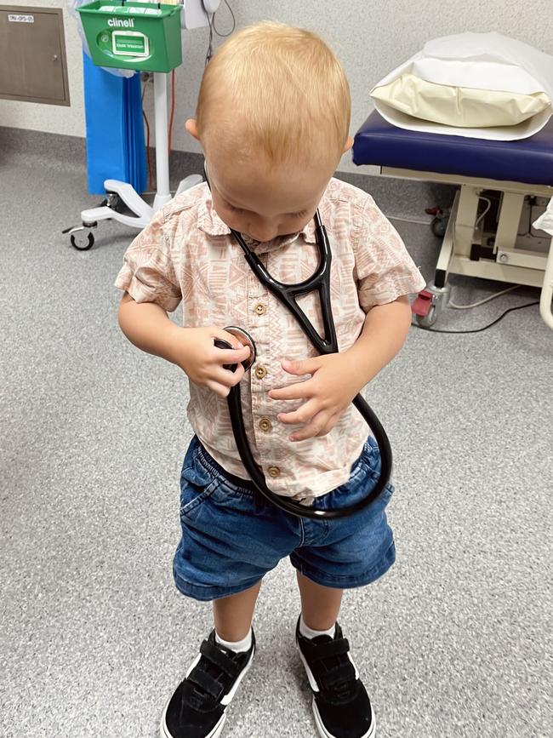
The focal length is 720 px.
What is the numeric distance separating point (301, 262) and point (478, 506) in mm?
819

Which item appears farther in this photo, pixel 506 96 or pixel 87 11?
pixel 87 11

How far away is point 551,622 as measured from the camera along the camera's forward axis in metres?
1.12

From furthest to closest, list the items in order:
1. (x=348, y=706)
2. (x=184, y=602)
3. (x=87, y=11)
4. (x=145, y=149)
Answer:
(x=145, y=149)
(x=87, y=11)
(x=184, y=602)
(x=348, y=706)

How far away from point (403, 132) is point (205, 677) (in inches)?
52.7

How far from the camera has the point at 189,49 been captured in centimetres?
263

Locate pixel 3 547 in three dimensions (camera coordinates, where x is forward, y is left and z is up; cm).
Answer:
(123, 47, -31)

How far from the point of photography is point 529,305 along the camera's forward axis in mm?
2072

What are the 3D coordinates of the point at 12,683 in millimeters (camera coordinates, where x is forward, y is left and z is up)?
(1019, 373, -444)

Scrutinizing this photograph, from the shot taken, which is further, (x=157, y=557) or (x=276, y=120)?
(x=157, y=557)

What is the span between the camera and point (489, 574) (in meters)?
1.21

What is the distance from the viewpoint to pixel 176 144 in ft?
9.41

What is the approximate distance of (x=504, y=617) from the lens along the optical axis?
44.6 inches

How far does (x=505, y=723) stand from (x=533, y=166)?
3.94 feet

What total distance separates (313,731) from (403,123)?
141 cm

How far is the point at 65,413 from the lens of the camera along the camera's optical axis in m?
1.57

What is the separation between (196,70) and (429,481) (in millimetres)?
1926

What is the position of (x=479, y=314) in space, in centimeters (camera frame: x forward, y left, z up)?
(202, -57, 15)

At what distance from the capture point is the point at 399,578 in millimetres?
1191

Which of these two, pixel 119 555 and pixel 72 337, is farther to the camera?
pixel 72 337

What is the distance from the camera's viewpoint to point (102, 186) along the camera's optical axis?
2643 millimetres

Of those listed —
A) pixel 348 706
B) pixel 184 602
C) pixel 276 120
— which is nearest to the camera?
pixel 276 120

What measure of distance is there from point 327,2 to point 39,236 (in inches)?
48.9
